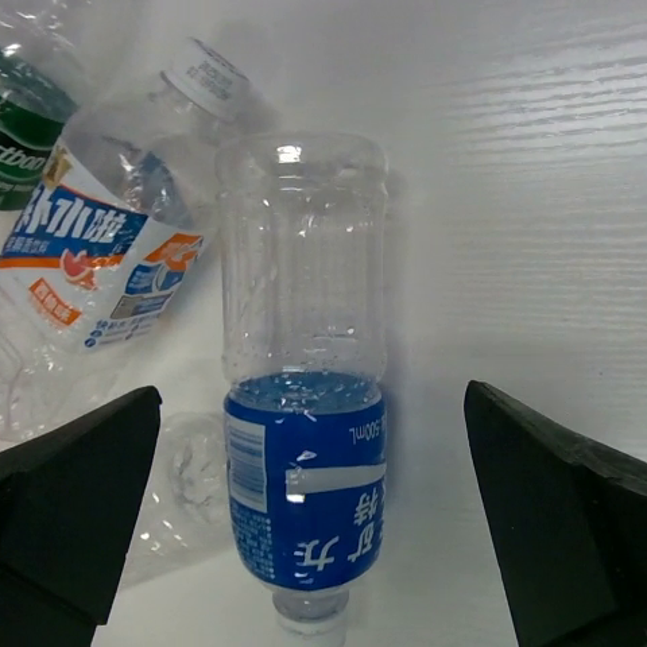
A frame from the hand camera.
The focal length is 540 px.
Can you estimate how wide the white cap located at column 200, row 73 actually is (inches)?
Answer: ~0.8 inches.
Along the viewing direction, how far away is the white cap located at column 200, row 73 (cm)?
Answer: ~19.3 centimeters.
